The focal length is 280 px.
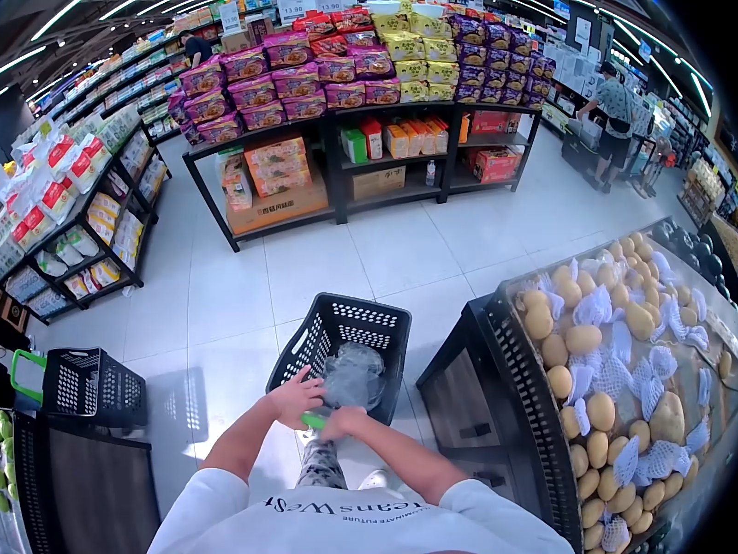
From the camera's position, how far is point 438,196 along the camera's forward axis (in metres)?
2.053

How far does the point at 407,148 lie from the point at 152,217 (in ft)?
7.631

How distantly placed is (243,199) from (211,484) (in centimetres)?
161.3

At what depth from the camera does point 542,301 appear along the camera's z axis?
513mm

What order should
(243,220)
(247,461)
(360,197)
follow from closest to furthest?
(247,461), (243,220), (360,197)

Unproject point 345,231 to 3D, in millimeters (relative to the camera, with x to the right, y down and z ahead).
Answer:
(-156, -317, 1948)

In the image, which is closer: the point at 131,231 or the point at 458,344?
the point at 458,344

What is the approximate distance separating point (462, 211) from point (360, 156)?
88.3 centimetres

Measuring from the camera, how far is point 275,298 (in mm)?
1653

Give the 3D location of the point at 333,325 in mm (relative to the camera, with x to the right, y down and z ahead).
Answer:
(-160, 218, 1259)

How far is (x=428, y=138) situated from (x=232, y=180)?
120.9 centimetres

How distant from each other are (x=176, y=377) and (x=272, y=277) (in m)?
0.900

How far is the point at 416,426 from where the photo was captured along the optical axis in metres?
1.271

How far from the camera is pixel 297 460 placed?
110.1 centimetres

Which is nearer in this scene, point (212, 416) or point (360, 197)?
point (212, 416)

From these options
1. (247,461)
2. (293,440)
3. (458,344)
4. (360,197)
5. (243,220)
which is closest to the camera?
(247,461)

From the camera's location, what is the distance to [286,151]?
1.487m

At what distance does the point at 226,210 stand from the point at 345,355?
3.865 ft

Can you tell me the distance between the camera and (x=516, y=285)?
58.5 cm

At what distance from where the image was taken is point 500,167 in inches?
75.12

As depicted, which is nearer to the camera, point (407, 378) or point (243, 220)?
point (407, 378)

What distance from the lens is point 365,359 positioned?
51.70 inches

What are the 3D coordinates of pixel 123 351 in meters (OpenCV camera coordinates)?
(-1.695, 0.507, 1.376)
